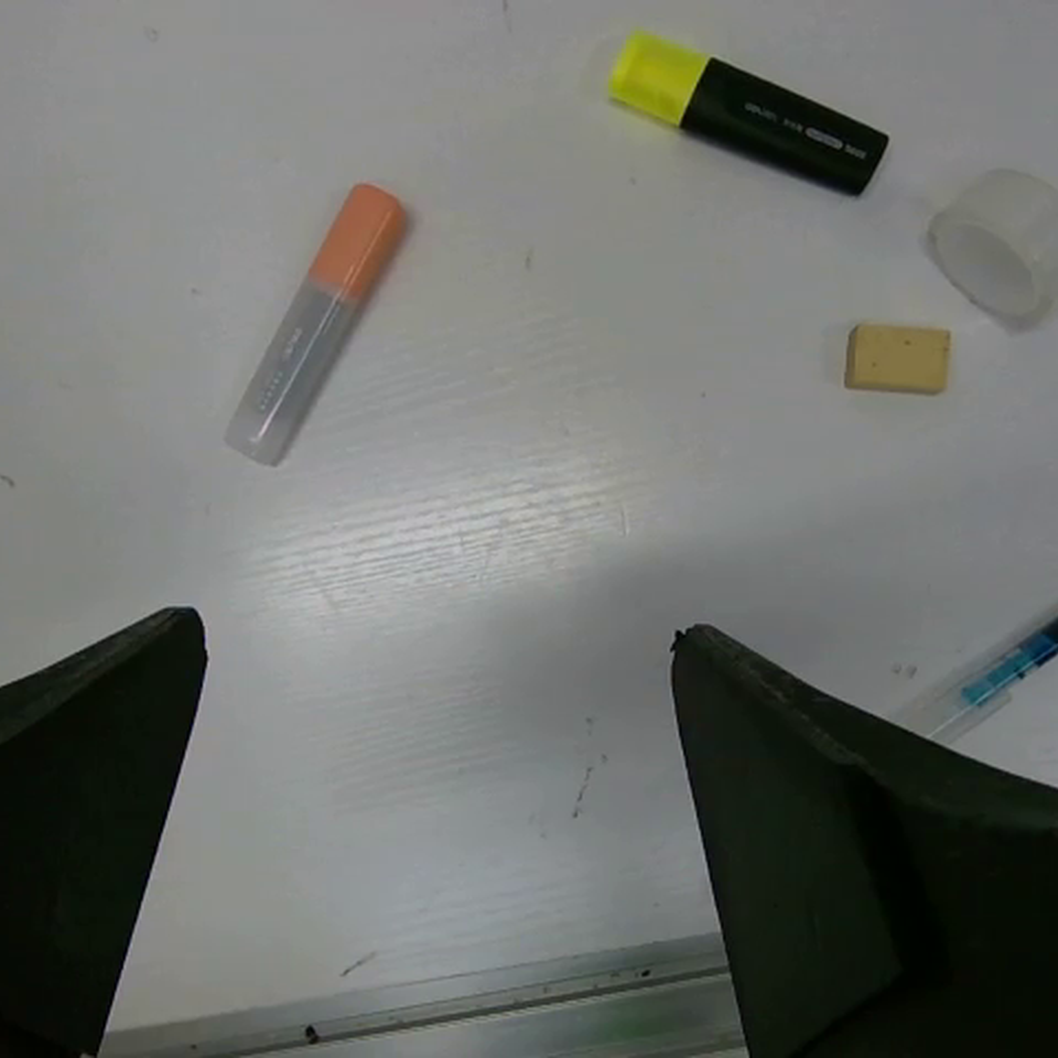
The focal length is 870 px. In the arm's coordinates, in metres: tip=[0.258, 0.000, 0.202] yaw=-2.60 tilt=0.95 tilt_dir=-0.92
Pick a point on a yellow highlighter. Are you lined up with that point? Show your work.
Yellow highlighter: pixel (748, 113)
Going straight down, the gripper lands at: (525, 609)
Gap right in the picture ≈ 0.084 m
Gap up in the picture ≈ 0.184 m
Picture right, in the arm's axes = (cos(yaw), sin(yaw)) = (cos(-2.60), sin(-2.60)) = (-0.857, -0.516)
Picture up, in the arm's axes = (-sin(yaw), cos(yaw)) = (0.516, -0.857)
Move = gap right * picture right + gap up * picture up = 0.084 * (-0.857, -0.516) + 0.184 * (0.516, -0.857) = (0.023, -0.201) m
New position = tip + move = (0.258, 0.000) + (0.023, -0.201) = (0.281, -0.201) m
Length of the move = sqrt(0.023^2 + (-0.201)^2) = 0.202 m
Lined up (within 0.02 m)? 0.202 >= 0.02, so no
